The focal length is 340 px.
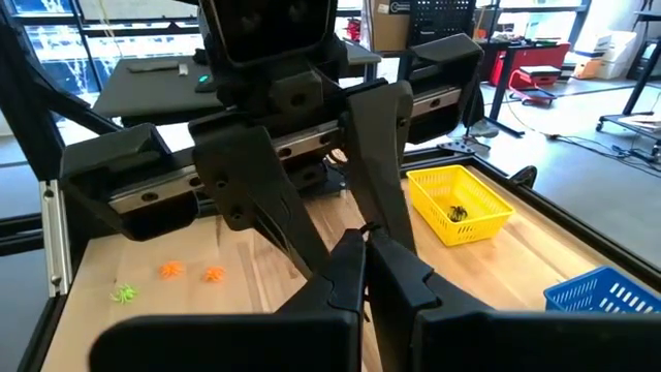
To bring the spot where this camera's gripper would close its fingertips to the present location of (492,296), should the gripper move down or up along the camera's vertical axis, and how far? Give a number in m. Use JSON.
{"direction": "down", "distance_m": 0.125}

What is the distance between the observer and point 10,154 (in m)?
2.465

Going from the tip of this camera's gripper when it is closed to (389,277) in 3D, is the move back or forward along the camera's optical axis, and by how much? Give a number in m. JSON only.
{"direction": "back", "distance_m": 0.034}

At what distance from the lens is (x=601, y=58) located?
4247 mm

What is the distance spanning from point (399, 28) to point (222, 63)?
224.9 cm

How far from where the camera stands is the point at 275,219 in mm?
123

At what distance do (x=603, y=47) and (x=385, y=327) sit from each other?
5610 mm

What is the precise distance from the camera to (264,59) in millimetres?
143

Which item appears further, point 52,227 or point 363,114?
point 52,227

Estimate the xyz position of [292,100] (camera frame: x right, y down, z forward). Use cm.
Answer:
(-1.9, -3.7, 14.6)

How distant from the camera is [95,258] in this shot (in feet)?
1.563

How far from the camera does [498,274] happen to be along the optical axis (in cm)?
46.6

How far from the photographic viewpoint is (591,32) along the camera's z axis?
13.846 ft

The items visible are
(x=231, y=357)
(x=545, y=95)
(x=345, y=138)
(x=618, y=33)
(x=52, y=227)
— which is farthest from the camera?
(x=618, y=33)

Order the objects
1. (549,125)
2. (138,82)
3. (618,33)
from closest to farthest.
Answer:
(138,82)
(549,125)
(618,33)

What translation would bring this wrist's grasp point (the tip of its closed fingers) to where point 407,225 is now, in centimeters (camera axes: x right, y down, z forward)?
(1.5, -0.4, 1.4)

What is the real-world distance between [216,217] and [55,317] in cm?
23.9

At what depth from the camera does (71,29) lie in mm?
2564

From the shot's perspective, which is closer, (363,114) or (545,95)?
(363,114)

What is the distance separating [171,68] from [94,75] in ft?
7.299

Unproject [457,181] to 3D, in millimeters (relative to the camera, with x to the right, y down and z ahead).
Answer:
(221, -8, 618)

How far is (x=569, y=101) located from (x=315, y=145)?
4.565m

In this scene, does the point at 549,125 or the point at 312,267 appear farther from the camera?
the point at 549,125

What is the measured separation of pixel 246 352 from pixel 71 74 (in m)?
3.574

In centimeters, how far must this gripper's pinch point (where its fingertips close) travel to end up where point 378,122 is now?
5.2

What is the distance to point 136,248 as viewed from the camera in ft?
1.628

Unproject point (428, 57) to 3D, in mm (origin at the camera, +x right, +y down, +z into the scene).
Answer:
(40, -57, 148)
